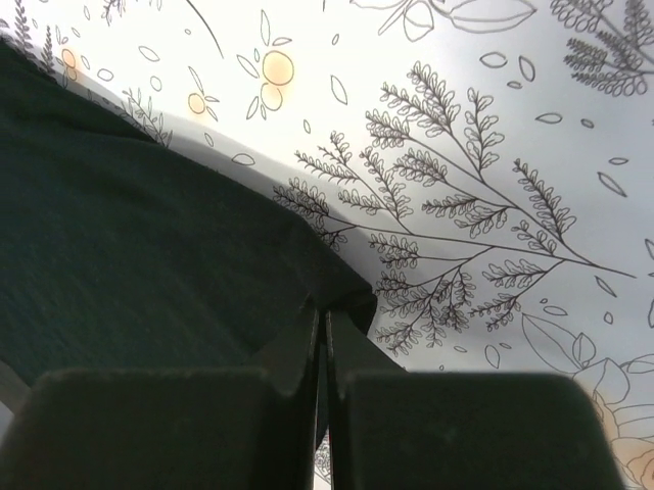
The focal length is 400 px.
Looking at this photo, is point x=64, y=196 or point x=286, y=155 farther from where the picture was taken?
Point x=64, y=196

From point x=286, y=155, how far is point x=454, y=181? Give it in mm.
62 mm

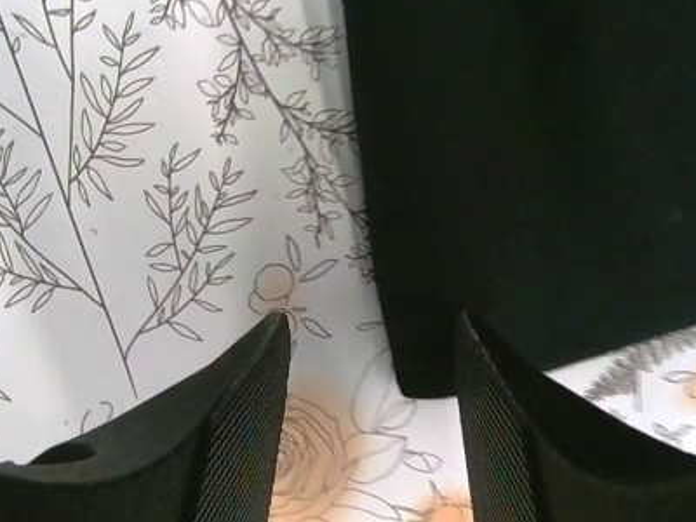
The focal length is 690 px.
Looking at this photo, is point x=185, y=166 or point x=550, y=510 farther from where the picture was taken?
Point x=185, y=166

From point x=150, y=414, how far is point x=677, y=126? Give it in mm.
132 mm

